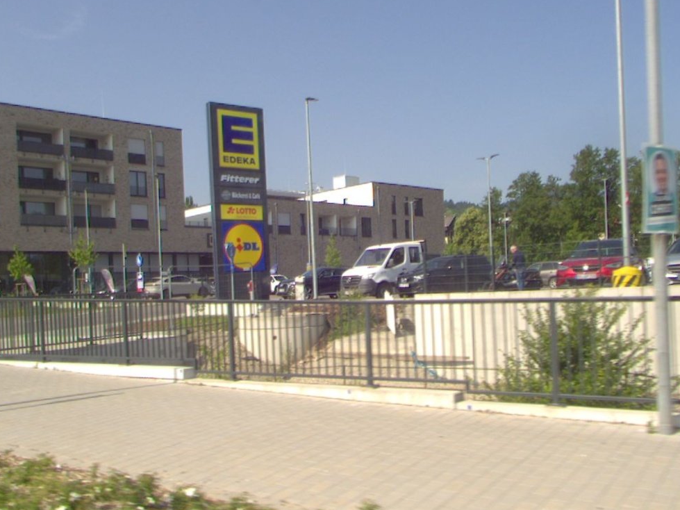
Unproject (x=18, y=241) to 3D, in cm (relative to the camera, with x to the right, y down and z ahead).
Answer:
(-2781, -109, 5820)

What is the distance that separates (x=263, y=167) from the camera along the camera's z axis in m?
29.3

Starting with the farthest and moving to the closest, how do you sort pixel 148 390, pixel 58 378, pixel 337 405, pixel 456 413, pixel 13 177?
pixel 13 177 → pixel 58 378 → pixel 148 390 → pixel 337 405 → pixel 456 413

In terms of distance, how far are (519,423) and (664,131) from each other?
3.28 metres

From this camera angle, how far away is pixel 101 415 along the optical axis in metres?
8.52

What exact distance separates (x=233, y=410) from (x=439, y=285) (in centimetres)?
1151

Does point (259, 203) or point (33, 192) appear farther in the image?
point (33, 192)

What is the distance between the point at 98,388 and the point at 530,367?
8.21 metres

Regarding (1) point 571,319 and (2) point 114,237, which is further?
(2) point 114,237

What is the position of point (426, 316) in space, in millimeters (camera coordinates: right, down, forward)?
(2247, 1565, 18016)

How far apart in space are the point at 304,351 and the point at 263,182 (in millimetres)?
10688

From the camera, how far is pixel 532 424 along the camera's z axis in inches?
295

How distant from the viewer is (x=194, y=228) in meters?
70.5

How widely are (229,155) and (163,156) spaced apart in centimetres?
4296

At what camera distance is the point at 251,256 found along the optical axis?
28.6 m

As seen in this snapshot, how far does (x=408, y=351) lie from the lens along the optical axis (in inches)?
716

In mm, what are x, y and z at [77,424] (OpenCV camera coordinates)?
(-3154, 1942, 7970)

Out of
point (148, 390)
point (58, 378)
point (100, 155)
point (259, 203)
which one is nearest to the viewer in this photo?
point (148, 390)

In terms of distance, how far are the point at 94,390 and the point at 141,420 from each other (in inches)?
98.5

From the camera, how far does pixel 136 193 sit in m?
67.0

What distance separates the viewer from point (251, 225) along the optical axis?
28752mm

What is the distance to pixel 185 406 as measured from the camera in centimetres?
879

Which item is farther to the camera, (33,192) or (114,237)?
(114,237)
